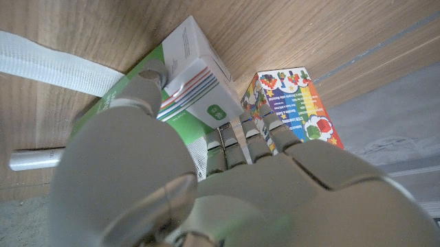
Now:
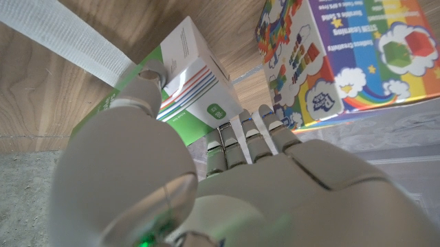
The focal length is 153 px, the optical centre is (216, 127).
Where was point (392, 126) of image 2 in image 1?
[363, 150]
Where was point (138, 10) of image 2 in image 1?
hidden
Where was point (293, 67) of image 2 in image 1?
[265, 135]
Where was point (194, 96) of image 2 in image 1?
moved
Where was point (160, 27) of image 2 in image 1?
hidden
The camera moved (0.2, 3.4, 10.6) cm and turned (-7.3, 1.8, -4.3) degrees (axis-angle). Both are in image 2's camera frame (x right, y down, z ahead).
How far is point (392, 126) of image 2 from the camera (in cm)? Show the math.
In image 1: (363, 150)
Lens distortion: small
Without the rotation = (363, 150) rotated by (7.3, -1.8, 4.3) degrees = (351, 140)
Parallax in x = 351 - 392 = -41 px
Pixels from centre = 351 - 216 = 135 px
Depth = (focal length · move right - pixels from centre · move ahead) / parallax = (153 · 0.2 - 135 · 10.6) / (-41) = (30.6 - 1431) / (-41) = -1400.4 / (-41) = 34.2 cm
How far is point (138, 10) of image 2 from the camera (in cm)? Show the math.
In image 1: hidden, so can't triangulate
Depth ≈ 14.5 cm
